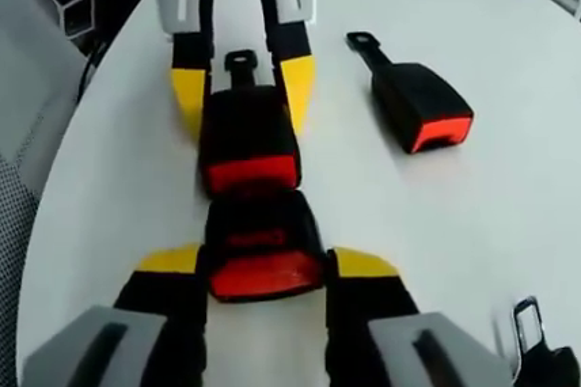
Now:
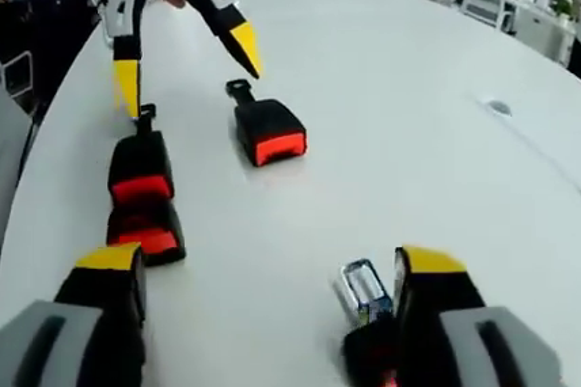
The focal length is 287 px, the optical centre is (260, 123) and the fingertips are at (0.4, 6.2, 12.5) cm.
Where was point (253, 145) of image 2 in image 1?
[417, 125]
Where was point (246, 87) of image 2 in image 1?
[373, 43]
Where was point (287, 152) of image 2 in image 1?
[445, 138]
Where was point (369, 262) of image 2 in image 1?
[536, 302]
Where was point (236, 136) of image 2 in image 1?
[376, 106]
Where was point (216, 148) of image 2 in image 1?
[348, 119]
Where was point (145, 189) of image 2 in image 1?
[266, 174]
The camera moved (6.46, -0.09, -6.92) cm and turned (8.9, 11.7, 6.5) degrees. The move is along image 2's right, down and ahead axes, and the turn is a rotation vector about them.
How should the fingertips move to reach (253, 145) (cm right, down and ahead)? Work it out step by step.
In image 1: (417, 125)
Lens distortion: too large to triangulate
Estimated depth ≈ 23.3 cm
Right of the camera = (x - centre x) × depth / focal length = (253 - 260) × 23.3 / 287 = -0.6 cm
Down from the camera = (y - centre y) × depth / focal length = (145 - 123) × 23.3 / 287 = 1.8 cm
Offset = (right, down, depth) - fingertips = (-0.6, 1.8, 23.3) - (0.4, 6.2, 12.5) = (-1.0, -4.4, 10.8) cm
Would closing now pinch that exact spot? no
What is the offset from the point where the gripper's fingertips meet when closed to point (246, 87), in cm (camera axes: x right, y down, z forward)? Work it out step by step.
In image 1: (373, 43)
Lens distortion: too large to triangulate
Estimated depth ≈ 34.6 cm
Right of the camera = (x - centre x) × depth / focal length = (246 - 260) × 34.6 / 287 = -1.7 cm
Down from the camera = (y - centre y) × depth / focal length = (87 - 123) × 34.6 / 287 = -4.3 cm
Offset = (right, down, depth) - fingertips = (-1.7, -4.3, 34.6) - (0.4, 6.2, 12.5) = (-2.1, -10.5, 22.1) cm
Would closing now pinch that exact spot? no
